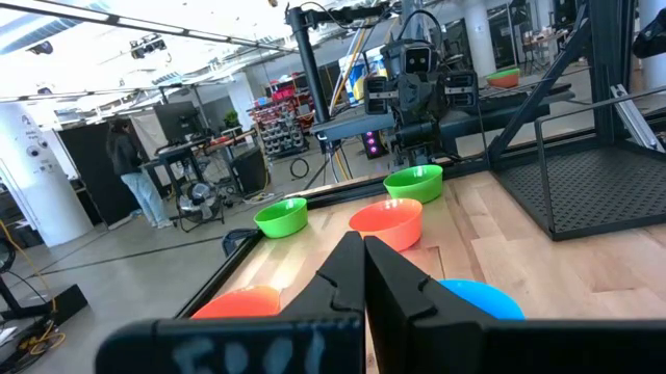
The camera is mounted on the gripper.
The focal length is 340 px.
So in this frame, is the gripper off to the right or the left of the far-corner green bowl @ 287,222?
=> Right
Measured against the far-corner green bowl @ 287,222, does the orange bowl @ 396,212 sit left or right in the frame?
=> Right
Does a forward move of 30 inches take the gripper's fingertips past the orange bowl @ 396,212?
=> Yes
